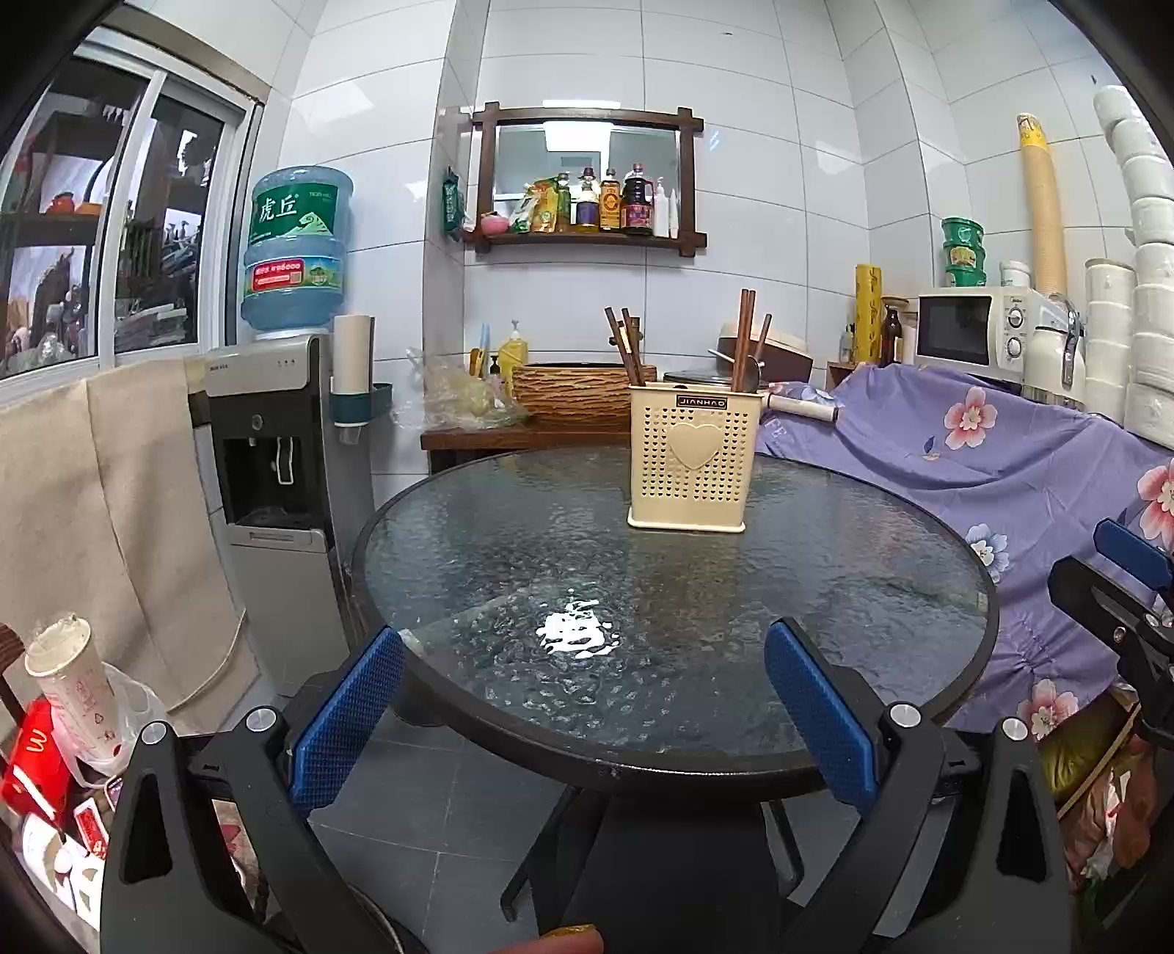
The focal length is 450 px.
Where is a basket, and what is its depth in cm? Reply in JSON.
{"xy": [690, 432], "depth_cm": 45.1}
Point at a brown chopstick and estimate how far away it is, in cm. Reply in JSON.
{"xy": [629, 365], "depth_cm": 49.0}
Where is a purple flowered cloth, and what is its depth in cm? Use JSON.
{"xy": [943, 461], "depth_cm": 77.1}
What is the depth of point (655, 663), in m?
0.282
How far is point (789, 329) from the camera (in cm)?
138.3
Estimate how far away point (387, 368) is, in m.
1.001
